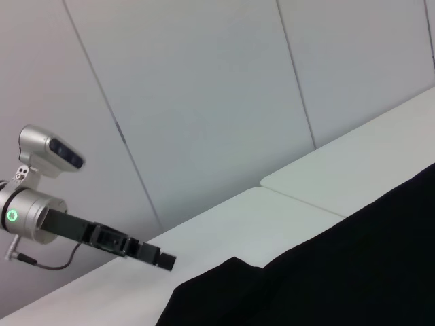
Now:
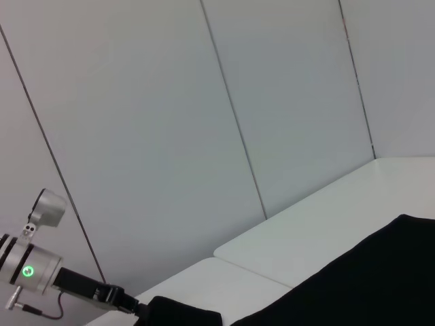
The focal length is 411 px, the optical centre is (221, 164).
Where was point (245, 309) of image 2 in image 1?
[295, 236]
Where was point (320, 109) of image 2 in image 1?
[380, 29]
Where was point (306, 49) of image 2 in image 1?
out of view
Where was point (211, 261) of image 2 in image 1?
[257, 191]
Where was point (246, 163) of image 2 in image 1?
[296, 90]
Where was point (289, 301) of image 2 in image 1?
[343, 230]
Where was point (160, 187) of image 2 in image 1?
[205, 115]
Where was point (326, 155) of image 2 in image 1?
[383, 81]
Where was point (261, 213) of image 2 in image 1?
[310, 142]
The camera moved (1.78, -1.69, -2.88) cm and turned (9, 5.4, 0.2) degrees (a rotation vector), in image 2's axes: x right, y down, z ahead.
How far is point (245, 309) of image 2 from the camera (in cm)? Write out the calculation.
In image 1: (295, 236)
Lens distortion: small
Corrected for the turn = (295, 236) rotated by (-9, -5.4, -0.2) degrees = (258, 303)
Parallax in x = 258 - 245 = 13 px
Pixels from centre = 258 - 221 = 37 px
Depth = (focal length × move right - pixels from centre × move ahead) / parallax = (411 × 1.78 - 37 × (-2.88)) / 13 = (731.58 - (-106.56)) / 13 = 838.14 / 13 = 64.5 cm
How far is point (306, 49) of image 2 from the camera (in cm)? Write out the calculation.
In image 1: out of view, so can't triangulate
Estimated depth ≈ 102.5 cm
